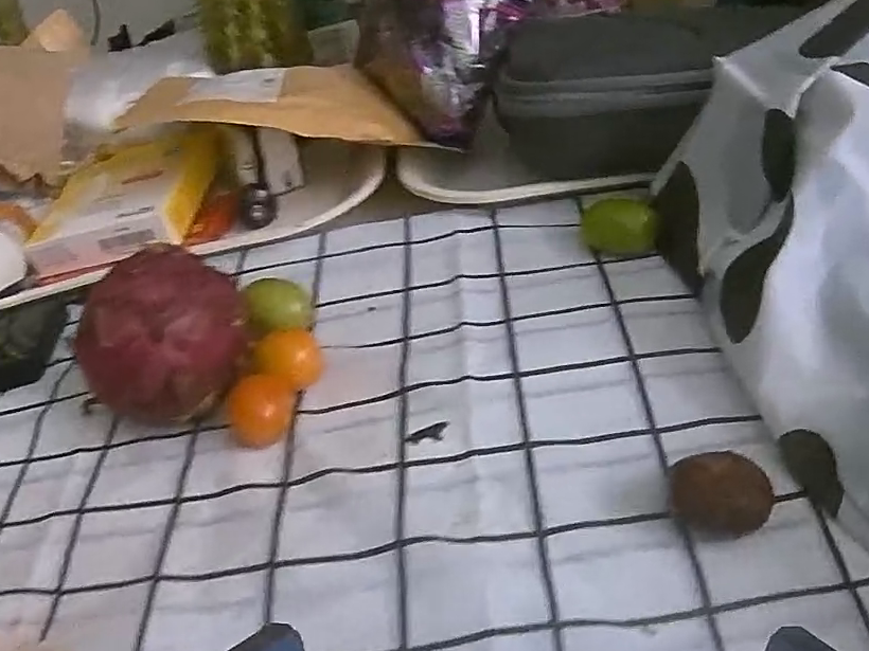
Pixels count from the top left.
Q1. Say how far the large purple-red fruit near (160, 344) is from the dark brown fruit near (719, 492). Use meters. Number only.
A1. 0.215

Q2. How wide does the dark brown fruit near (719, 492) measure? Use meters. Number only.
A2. 0.034

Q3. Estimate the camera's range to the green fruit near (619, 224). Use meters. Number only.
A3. 0.369

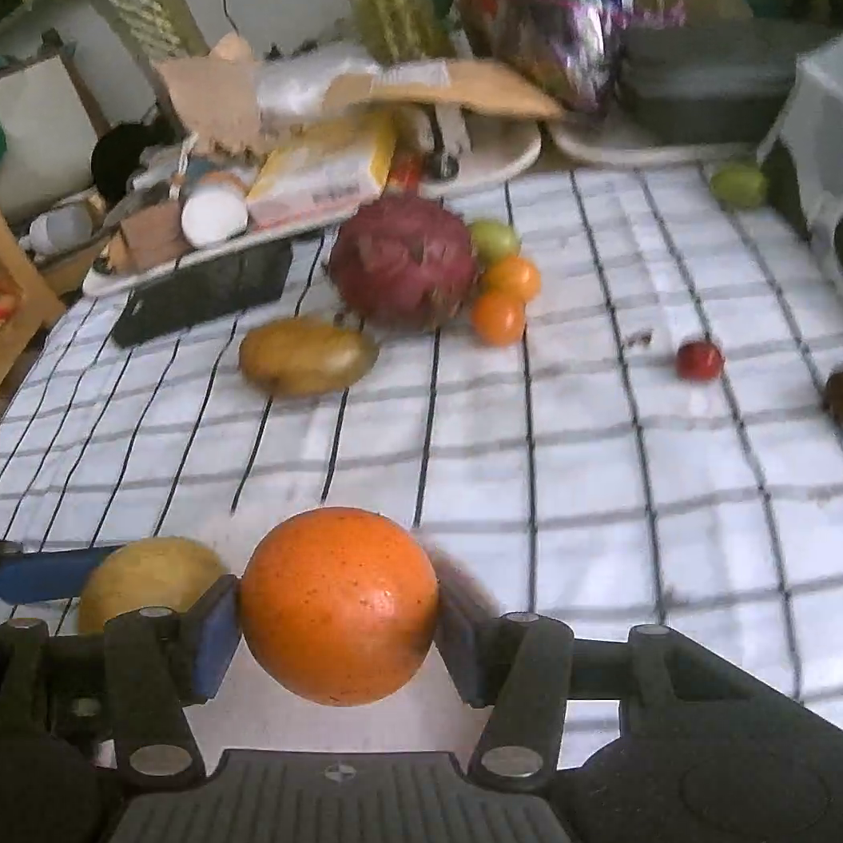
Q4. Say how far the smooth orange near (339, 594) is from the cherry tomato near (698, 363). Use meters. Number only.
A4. 0.202

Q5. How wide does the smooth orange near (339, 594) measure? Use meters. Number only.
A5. 0.041

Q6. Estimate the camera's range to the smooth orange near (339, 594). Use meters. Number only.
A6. 0.113

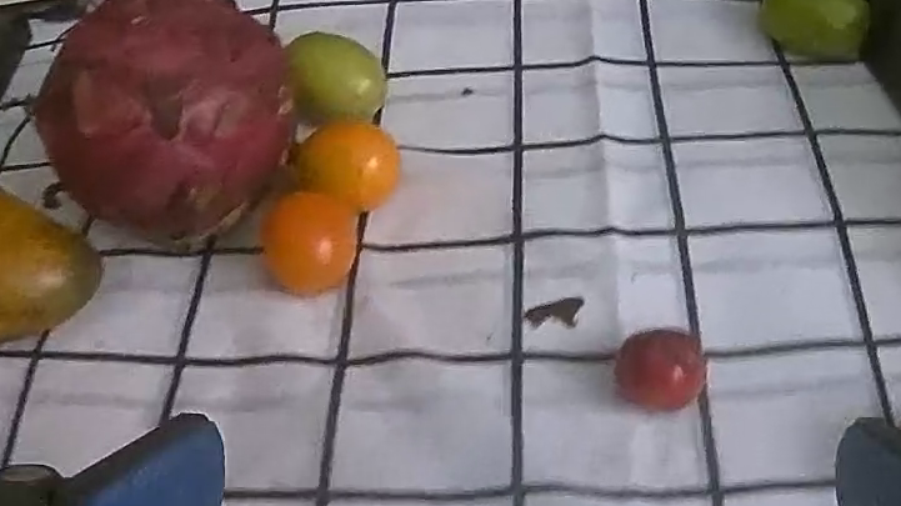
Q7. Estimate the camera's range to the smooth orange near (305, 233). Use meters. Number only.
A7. 0.250

